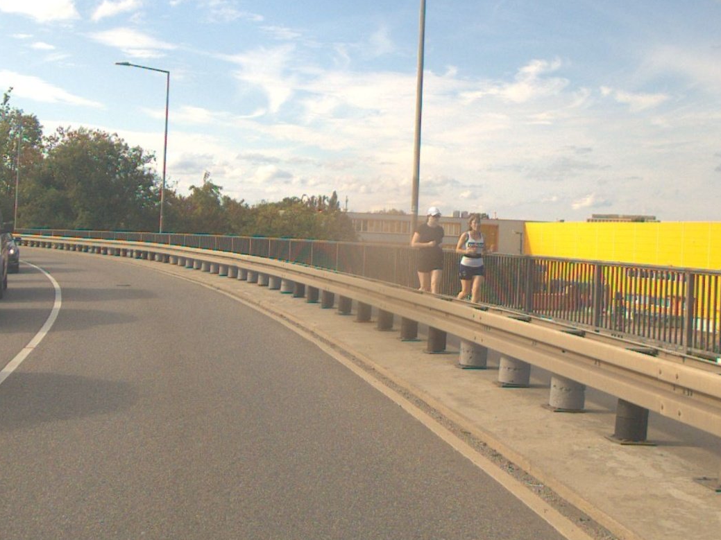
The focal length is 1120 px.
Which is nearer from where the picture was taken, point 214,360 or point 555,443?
point 555,443

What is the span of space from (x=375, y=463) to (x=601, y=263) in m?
8.65

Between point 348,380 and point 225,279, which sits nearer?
point 348,380

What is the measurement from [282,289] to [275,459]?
16.9 m

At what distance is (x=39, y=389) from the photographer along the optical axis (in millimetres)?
10341

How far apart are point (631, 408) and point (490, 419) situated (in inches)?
50.8

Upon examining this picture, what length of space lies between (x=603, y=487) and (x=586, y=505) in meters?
0.21

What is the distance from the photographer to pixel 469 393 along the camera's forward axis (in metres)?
10.0

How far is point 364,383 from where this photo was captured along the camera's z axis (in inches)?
433

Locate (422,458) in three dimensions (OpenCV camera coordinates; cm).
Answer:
(41, 119, 755)

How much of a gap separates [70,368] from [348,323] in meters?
5.60

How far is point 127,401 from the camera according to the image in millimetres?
9603

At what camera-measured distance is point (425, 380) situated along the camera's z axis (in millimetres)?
10879

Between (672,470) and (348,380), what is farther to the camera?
(348,380)

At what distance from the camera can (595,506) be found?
6.26 m

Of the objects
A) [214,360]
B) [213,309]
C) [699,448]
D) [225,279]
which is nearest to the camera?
[699,448]

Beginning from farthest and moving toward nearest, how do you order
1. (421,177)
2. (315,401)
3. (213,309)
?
(421,177) → (213,309) → (315,401)

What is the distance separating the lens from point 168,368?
11.9 m

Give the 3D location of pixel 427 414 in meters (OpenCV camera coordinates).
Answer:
(0.54, 1.12, 9.25)

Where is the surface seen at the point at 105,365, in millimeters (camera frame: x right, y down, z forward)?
(-2782, 1001, 12090)

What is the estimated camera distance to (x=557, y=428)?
8261 millimetres

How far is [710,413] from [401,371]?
557 centimetres

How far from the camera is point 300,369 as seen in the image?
39.5 feet
